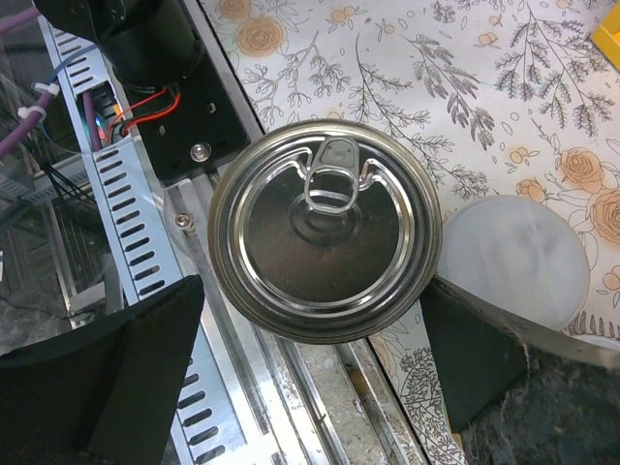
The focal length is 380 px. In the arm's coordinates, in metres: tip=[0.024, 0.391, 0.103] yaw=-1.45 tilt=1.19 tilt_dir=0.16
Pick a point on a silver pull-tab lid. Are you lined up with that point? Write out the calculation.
Silver pull-tab lid: pixel (325, 232)
Where the gripper would land if it went straight down: (311, 284)
Gap right in the picture ≈ 0.007 m
Gap up in the picture ≈ 0.015 m
Picture right, in the arm's axes = (cos(yaw), sin(yaw)) = (cos(-1.45), sin(-1.45)) = (0.121, -0.993)
Picture up, in the arm's axes = (-sin(yaw), cos(yaw)) = (0.993, 0.121)
Move = gap right × picture right + gap up × picture up = 0.007 × (0.121, -0.993) + 0.015 × (0.993, 0.121) = (0.016, -0.005) m
Target = tip + move = (0.024, 0.391) + (0.016, -0.005) = (0.040, 0.386) m
Distance to move = √(0.016² + (-0.005)²) = 0.017 m
Lined up (within 0.02 m)? 0.017 < 0.02, so yes
